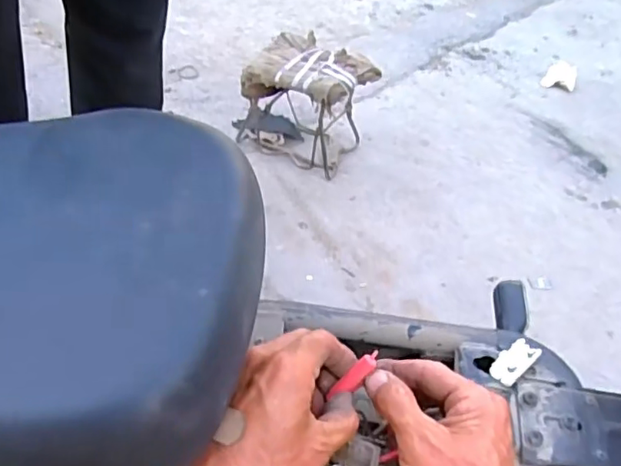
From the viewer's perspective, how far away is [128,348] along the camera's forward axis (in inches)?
10.64

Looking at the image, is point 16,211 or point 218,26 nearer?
point 16,211

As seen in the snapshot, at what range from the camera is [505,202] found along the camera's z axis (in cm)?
137.5

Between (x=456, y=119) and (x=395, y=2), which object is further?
(x=395, y=2)

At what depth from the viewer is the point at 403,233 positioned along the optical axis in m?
1.280

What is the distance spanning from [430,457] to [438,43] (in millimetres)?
1717

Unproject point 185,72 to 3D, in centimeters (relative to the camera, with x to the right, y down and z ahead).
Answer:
(-35.2, -45.2, 165.3)

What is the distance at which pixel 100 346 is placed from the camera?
0.881 feet

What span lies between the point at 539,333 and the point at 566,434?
782 millimetres

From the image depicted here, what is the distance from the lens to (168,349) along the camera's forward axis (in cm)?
27.2

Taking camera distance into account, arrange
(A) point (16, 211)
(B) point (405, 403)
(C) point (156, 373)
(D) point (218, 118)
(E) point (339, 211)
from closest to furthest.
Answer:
1. (C) point (156, 373)
2. (A) point (16, 211)
3. (B) point (405, 403)
4. (E) point (339, 211)
5. (D) point (218, 118)

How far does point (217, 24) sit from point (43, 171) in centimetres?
163.1

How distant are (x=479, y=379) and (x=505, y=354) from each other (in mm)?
29

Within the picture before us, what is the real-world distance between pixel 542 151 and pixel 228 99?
32.80 inches

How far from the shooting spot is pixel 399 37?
187.1cm

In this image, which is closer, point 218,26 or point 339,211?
point 339,211

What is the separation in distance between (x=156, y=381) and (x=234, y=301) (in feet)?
0.195

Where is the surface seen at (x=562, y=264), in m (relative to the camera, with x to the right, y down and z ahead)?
(0.545, 0.069, 1.266)

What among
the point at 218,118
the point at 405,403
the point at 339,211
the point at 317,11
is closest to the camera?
the point at 405,403

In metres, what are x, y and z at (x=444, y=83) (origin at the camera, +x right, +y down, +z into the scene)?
(0.388, -0.432, 1.695)

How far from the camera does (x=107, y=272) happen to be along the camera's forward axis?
0.950 ft

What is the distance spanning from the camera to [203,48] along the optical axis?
174.8 cm

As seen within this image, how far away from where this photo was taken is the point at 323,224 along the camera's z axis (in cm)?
128.1
